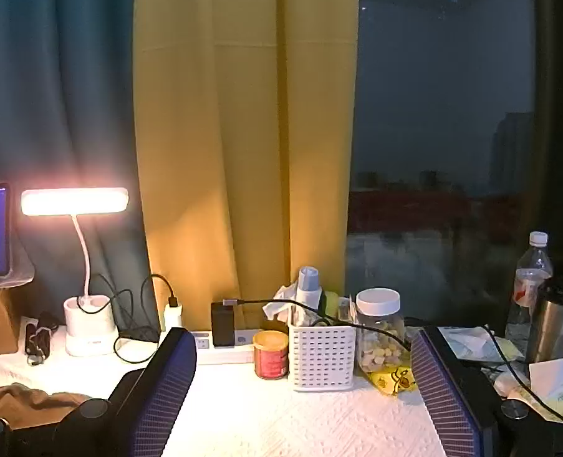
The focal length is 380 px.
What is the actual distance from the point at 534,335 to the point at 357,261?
1.339ft

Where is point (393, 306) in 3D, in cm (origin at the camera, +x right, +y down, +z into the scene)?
(15.5, 10.8, 51.1)

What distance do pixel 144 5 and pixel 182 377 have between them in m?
0.548

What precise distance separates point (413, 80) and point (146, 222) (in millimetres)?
580

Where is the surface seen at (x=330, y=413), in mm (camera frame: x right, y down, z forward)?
(65, 255, 484)

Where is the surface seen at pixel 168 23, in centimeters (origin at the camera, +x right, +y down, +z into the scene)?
(-16.3, -28.9, 47.3)

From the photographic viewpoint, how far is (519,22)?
0.712m

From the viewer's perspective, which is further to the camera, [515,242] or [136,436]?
[515,242]

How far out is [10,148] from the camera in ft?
1.745

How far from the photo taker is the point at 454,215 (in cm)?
81.3

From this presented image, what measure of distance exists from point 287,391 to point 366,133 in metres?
0.499

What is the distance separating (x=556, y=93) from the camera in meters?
0.694

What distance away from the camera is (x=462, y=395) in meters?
0.076

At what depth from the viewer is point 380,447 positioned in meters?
0.413

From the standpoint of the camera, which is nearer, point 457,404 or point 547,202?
point 457,404

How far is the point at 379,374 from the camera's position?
1.713 feet

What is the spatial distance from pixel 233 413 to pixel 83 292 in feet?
1.167

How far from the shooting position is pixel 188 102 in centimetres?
50.9

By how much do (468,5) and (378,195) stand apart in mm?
495

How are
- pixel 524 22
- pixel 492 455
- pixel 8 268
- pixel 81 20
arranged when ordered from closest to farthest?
1. pixel 492 455
2. pixel 81 20
3. pixel 8 268
4. pixel 524 22

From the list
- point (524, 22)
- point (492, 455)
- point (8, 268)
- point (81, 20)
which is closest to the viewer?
point (492, 455)

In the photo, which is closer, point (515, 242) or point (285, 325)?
point (285, 325)

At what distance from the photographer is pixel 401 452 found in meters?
0.400
